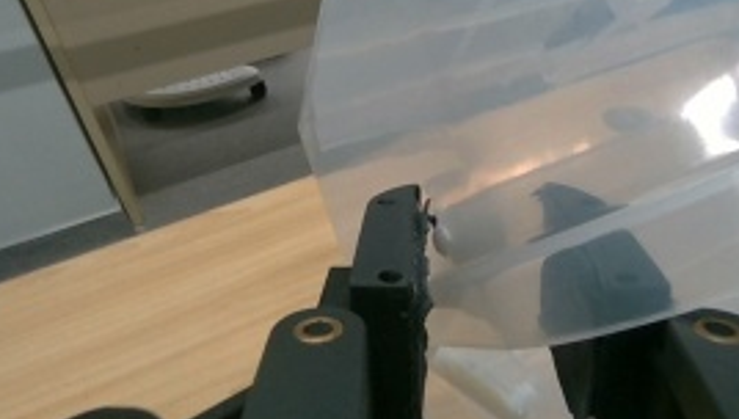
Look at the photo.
| farther target (pixel column 208, row 97, pixel column 596, row 334) | pixel column 208, row 97 |
| pixel column 139, row 321 / pixel column 596, row 334 distance | 1.2 feet |
| pixel column 117, row 205 depth | 4.7 feet |
| distance from camera to pixel column 139, row 321 | 1.3 feet |
